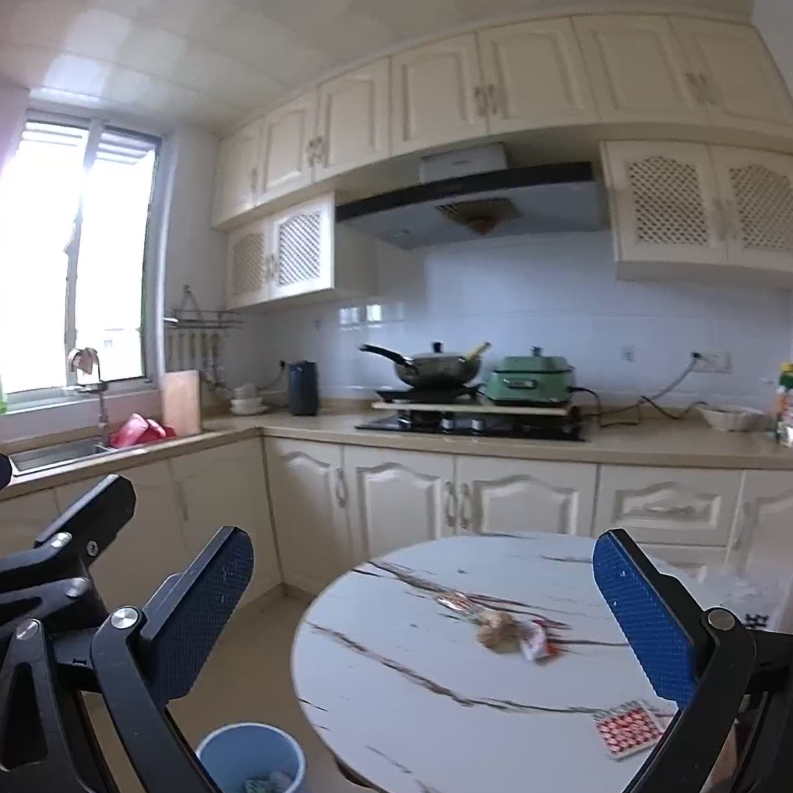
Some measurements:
Prompt: Does the red checkered wrapper near x=628, y=730 or the green cooker sit farther from the camera?
Response: The green cooker.

Prompt: Checking: how far is the blue bin from my camera right now? No need to be exact.
Response: 25 inches.

Prompt: Roughly how long would you say the green cooker is? No need to be exact.
Response: 10 inches.

